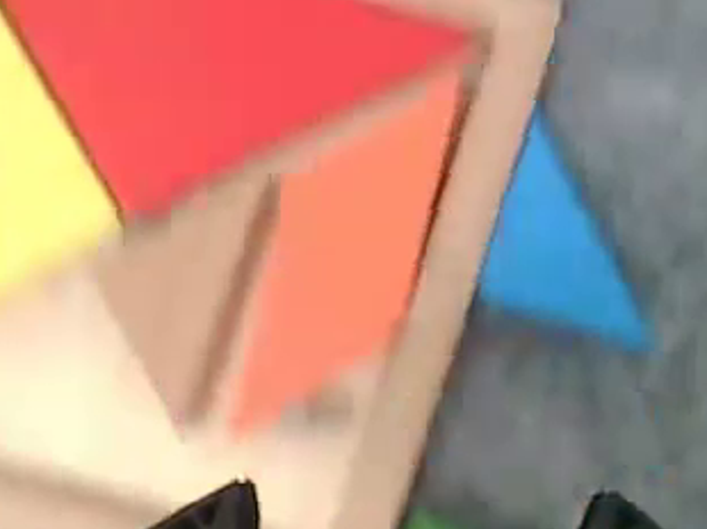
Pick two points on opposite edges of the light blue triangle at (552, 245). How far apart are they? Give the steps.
Actual span: about 2.4 cm
Endpoints: (480, 282), (596, 224)
Span in the image = sqrt((596 - 480)^2 + (282 - 224)^2) = 130 px
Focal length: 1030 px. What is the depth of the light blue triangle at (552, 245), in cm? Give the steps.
Distance = focal length * actual span / span in the image = 1030 * 2.4 / 130 = 19.0 cm
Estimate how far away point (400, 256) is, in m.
0.192
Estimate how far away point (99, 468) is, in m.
0.194
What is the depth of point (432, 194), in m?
0.192
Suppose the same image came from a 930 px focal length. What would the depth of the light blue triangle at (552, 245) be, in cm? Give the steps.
Distance = focal length * actual span / span in the image = 930 * 2.4 / 130 = 17.2 cm
